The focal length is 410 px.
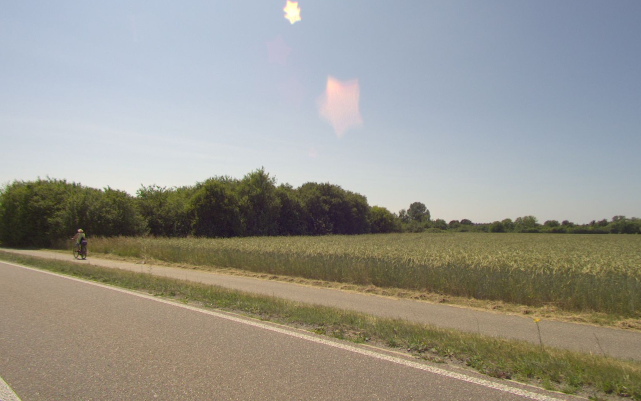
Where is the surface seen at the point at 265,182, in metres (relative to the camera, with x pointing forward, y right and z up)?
(44.90, -5.95, 1.89)

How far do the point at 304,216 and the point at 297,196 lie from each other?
2877mm

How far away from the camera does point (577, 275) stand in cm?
1008

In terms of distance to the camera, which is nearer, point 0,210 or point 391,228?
point 0,210

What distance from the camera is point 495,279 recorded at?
10812 mm

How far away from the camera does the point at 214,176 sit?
53.1 m

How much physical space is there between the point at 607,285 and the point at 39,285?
13.3m

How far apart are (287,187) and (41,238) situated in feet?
87.8

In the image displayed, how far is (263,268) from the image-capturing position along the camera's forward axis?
55.8ft

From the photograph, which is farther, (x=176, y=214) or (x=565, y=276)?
(x=176, y=214)

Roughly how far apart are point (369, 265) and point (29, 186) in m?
36.8

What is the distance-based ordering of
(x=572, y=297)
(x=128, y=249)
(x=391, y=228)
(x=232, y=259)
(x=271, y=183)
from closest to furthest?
(x=572, y=297) → (x=232, y=259) → (x=128, y=249) → (x=271, y=183) → (x=391, y=228)

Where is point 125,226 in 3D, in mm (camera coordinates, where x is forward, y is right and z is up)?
(35386, -16551, -2200)

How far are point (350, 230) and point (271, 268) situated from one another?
36.9 meters

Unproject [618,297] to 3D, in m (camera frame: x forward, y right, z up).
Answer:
(8.90, 6.61, -2.09)

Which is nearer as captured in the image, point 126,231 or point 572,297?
point 572,297

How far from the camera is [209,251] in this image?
20.0 metres

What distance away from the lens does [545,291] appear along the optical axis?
33.8ft

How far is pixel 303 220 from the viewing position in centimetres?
4776

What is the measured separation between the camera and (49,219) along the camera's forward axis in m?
33.6

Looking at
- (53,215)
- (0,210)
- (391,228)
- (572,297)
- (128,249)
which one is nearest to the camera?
(572,297)

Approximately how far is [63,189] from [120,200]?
5047 millimetres

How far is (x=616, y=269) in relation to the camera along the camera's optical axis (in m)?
9.06
